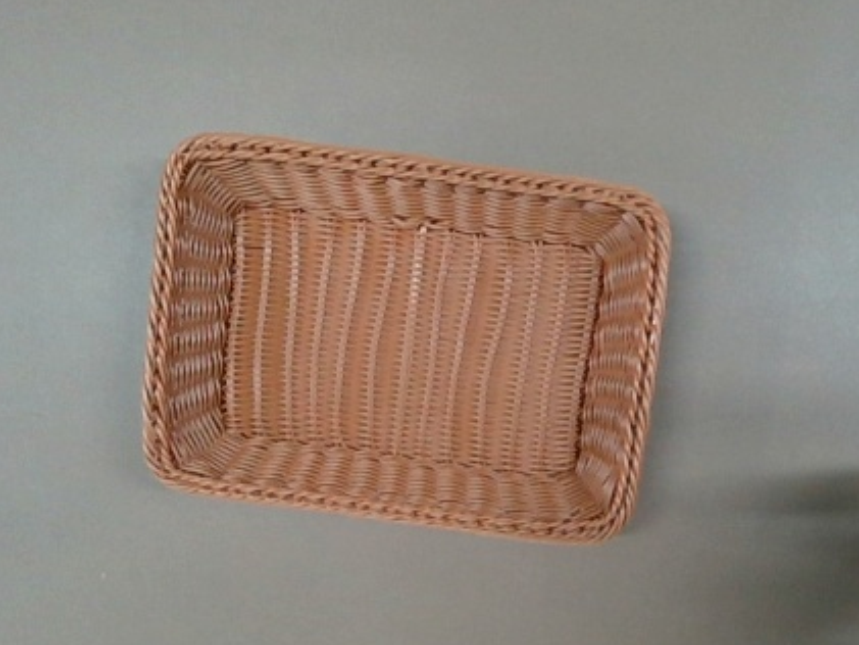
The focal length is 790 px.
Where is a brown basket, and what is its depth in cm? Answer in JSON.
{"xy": [398, 337], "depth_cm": 59.2}
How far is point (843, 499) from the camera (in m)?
0.611
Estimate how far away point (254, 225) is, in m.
0.583
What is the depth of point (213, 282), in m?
0.574
